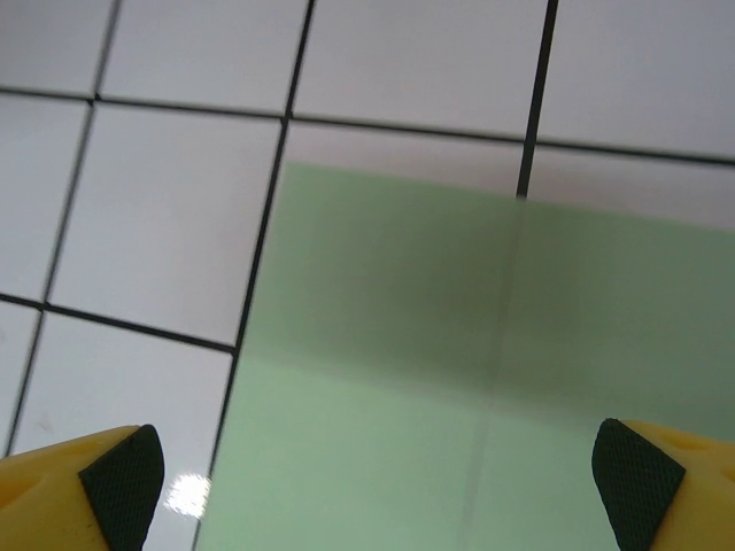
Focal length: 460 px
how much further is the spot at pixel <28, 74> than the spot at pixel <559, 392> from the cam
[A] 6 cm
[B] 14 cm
A

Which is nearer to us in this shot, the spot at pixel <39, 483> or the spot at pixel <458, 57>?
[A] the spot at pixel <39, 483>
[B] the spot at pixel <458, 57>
A

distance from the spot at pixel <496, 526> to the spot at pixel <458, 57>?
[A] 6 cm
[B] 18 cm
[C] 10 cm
B

